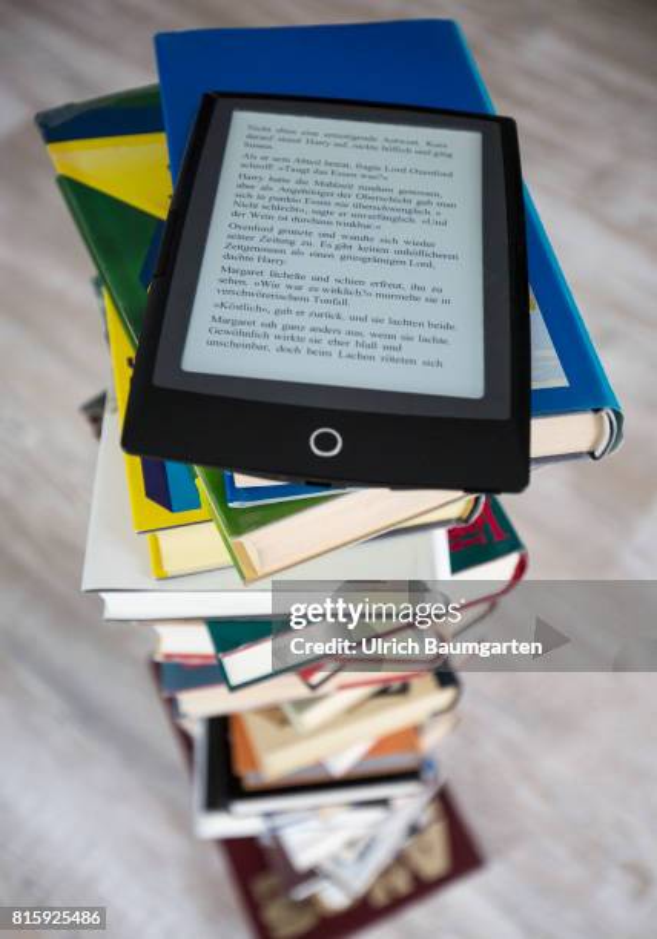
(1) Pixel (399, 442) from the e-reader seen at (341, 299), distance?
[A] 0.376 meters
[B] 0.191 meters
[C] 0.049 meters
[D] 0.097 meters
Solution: C
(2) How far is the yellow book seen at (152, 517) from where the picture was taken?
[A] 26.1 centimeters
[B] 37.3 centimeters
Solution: B
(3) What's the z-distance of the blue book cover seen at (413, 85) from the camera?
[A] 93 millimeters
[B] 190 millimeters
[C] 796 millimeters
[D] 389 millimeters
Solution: D
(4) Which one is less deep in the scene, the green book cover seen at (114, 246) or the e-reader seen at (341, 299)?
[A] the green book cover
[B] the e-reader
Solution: B
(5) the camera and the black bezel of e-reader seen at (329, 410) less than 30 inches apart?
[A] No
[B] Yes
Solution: B
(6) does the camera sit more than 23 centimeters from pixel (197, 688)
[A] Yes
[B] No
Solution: A
